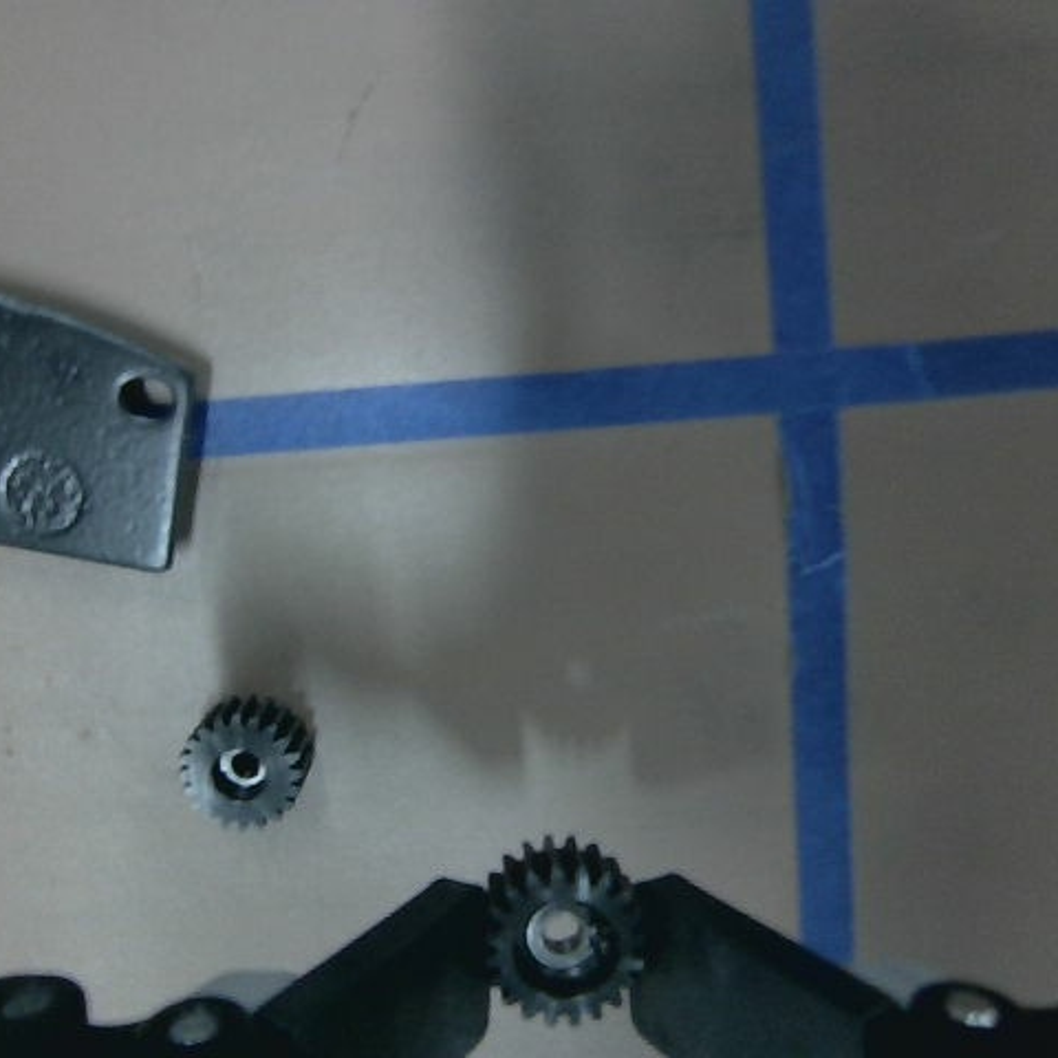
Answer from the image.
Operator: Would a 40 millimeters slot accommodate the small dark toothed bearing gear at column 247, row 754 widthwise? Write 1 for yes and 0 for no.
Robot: 1
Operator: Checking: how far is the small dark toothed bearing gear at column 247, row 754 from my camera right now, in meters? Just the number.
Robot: 0.183
